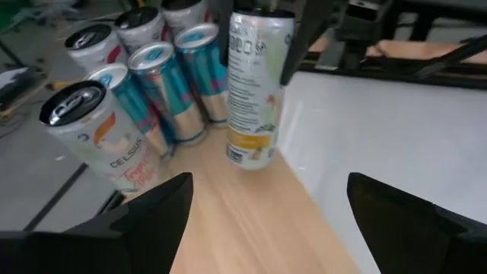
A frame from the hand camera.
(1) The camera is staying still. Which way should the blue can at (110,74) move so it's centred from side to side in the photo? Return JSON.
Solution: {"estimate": "right"}
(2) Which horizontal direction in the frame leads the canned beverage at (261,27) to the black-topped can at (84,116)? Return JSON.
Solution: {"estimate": "left"}
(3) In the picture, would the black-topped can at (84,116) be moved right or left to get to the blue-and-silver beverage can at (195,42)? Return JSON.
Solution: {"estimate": "right"}
